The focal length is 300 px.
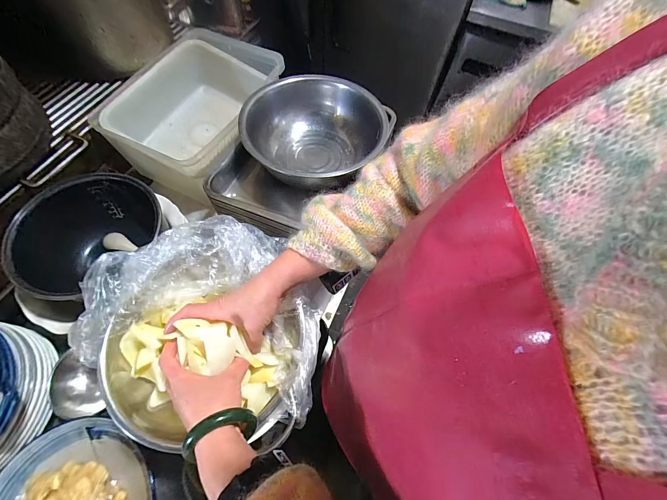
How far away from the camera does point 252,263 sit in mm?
440

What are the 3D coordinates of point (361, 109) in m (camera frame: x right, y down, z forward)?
(0.061, -0.307, 0.651)

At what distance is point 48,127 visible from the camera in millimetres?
593

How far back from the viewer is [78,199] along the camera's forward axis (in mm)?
577

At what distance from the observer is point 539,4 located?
1.168 meters

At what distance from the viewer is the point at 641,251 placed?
5.19 inches

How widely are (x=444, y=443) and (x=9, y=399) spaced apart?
1.826ft

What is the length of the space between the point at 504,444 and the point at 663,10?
0.246 m

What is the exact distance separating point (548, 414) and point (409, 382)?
0.302 feet

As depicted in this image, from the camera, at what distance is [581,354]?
138 mm

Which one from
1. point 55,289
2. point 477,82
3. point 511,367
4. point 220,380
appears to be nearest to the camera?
point 511,367

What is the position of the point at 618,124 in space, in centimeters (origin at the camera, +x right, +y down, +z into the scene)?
(14.8, -6.5, 15.5)

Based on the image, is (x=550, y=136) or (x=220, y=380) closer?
(x=550, y=136)

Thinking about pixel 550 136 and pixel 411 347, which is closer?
pixel 550 136

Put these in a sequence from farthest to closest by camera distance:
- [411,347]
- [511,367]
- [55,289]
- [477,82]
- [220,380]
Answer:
[477,82] → [55,289] → [220,380] → [411,347] → [511,367]

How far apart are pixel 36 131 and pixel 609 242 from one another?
82.4cm

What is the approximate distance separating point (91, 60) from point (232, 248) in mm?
604

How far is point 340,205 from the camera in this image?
377mm

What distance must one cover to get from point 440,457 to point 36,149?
0.782 m

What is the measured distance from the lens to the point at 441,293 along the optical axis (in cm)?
20.8

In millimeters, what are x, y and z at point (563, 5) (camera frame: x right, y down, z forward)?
(887, -942, 1153)

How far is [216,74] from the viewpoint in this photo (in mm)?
769

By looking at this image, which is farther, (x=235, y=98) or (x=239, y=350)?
(x=235, y=98)
